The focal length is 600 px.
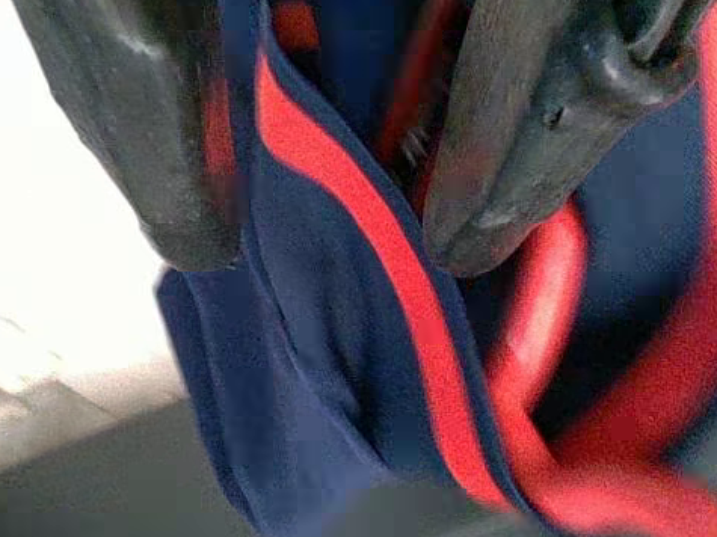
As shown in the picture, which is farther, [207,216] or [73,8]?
[207,216]

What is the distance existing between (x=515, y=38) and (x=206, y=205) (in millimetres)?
40

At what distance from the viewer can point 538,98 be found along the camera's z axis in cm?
6.3

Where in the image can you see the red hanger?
[548, 312]

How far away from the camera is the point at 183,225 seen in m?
0.077

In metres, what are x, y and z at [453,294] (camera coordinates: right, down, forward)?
(0.015, 0.004, 0.098)

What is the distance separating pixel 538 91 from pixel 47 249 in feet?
2.923

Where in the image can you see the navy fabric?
(322,388)

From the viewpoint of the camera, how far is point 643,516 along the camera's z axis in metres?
0.072

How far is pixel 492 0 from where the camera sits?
72 mm

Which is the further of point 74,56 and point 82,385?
point 82,385

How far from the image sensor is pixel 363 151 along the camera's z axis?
0.108m

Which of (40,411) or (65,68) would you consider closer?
(65,68)

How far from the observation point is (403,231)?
0.105m

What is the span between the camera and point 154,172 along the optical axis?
66mm

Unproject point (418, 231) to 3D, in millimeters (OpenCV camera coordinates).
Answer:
(10, -6, 101)

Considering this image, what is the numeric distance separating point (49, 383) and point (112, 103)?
1.017m

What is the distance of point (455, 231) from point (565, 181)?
0.020 m

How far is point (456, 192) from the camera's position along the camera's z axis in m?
0.085
